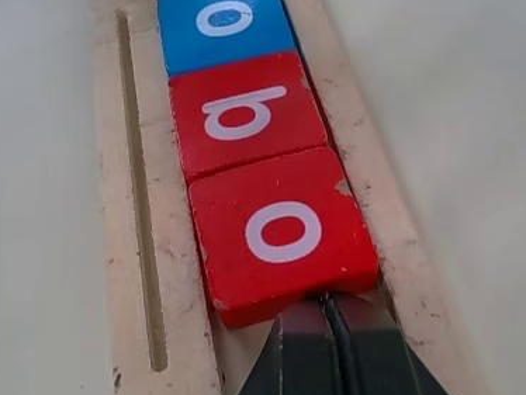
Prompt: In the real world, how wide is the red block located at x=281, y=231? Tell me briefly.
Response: Looks like 3.0cm.

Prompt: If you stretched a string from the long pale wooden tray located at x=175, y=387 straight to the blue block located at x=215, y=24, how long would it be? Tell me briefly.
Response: About 9.0cm, straight-line.

